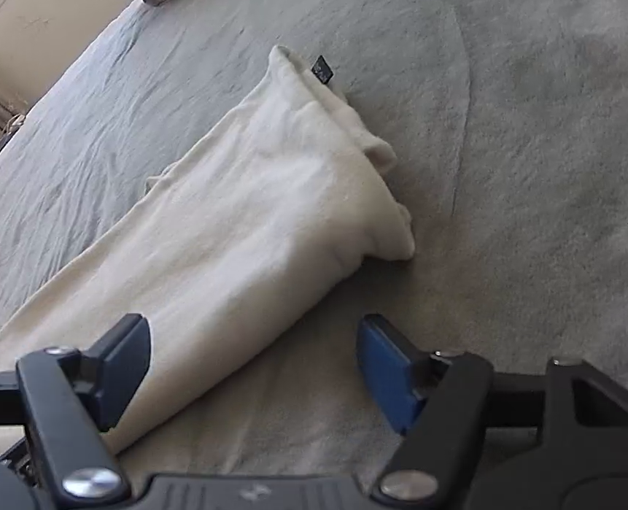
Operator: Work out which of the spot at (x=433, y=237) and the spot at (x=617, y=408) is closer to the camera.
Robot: the spot at (x=617, y=408)
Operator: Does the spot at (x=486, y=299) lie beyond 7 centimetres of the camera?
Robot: yes
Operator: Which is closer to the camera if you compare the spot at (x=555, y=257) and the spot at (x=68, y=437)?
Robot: the spot at (x=68, y=437)
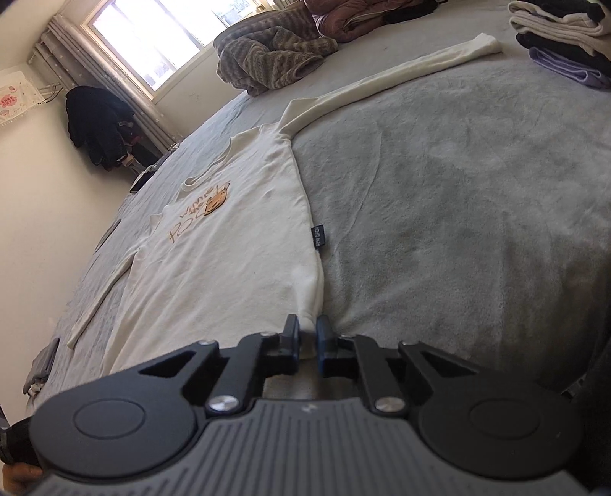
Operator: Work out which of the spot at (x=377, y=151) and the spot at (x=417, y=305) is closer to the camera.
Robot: the spot at (x=417, y=305)
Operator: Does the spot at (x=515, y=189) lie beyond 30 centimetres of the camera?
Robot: no
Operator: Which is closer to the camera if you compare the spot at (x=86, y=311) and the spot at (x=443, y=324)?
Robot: the spot at (x=443, y=324)
